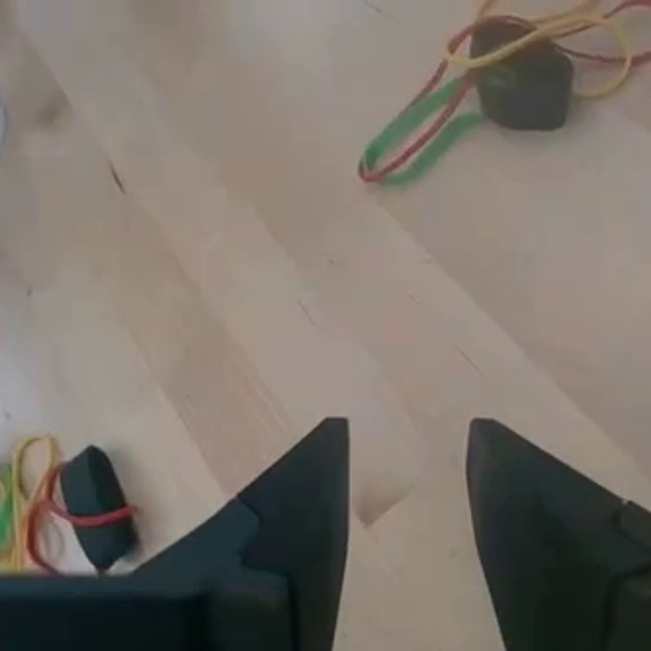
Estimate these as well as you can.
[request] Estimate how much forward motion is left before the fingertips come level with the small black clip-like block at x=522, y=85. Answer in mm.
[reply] About 173 millimeters along the axis.
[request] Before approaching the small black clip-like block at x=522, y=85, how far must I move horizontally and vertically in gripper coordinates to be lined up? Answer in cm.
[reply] Move the gripper 5.7 centimeters right and 6.5 centimeters up.
